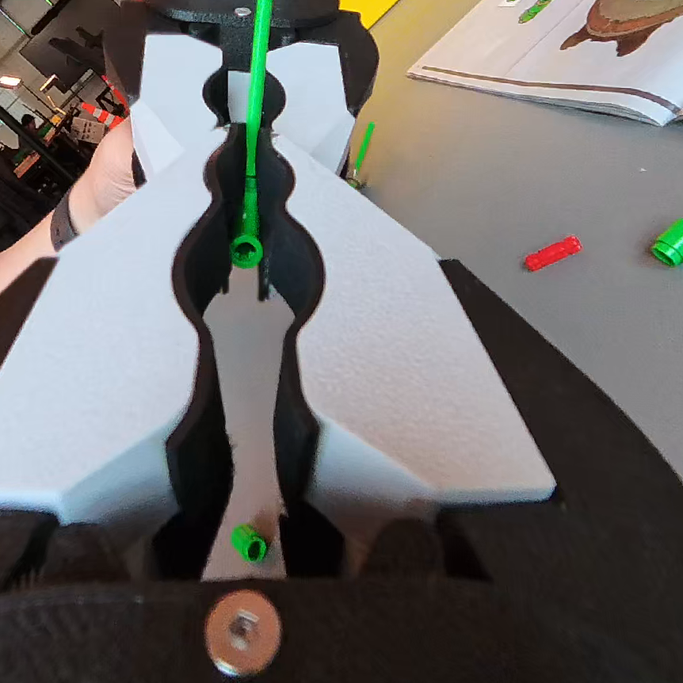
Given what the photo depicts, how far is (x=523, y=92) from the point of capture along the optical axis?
259mm

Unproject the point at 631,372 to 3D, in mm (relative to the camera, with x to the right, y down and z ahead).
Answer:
(64, 4, 161)

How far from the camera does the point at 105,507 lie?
0.069 metres

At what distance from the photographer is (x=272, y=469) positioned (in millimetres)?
226

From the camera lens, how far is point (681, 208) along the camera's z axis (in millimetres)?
177

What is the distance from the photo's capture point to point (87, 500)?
67 millimetres

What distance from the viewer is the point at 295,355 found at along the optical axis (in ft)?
0.268

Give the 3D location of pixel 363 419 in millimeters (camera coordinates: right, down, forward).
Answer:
(2, 8, 76)

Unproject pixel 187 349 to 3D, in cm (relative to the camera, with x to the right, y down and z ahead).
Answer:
(-2.0, 0.0, 8.0)

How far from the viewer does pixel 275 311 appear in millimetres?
292

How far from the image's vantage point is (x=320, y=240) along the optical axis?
0.319 feet

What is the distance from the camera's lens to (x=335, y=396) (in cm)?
7.8
